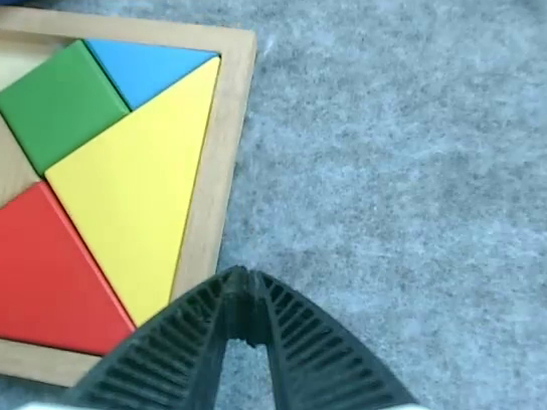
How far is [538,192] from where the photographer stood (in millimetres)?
140

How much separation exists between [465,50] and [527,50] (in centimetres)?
2.0

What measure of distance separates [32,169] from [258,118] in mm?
74

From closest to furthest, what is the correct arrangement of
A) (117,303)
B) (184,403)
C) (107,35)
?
(184,403) < (117,303) < (107,35)

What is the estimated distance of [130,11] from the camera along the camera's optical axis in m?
0.164

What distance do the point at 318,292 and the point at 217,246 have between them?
0.034 m

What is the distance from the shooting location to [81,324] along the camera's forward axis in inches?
5.18

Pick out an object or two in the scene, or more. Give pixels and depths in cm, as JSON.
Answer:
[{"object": "light blue triangle", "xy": [146, 65], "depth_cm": 15.0}, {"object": "red triangle", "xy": [19, 274], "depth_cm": 13.6}, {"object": "grey carpet", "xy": [426, 154], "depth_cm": 14.5}, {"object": "green square", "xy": [59, 104], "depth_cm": 14.8}, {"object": "wooden tray", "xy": [220, 145], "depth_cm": 14.3}, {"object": "yellow triangle", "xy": [140, 205], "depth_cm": 14.0}]

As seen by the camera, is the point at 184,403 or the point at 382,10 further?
the point at 382,10

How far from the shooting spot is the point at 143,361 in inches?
3.51

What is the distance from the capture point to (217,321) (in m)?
0.104

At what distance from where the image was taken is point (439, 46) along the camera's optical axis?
0.152 metres

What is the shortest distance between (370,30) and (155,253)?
0.104 metres

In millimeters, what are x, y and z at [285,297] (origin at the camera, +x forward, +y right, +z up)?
(112, 3, -23)

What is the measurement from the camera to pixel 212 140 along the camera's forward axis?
0.470 ft

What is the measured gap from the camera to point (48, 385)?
135 mm

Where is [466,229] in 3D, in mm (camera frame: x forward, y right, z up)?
(139, 59, -8)

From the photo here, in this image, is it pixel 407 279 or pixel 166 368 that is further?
pixel 407 279
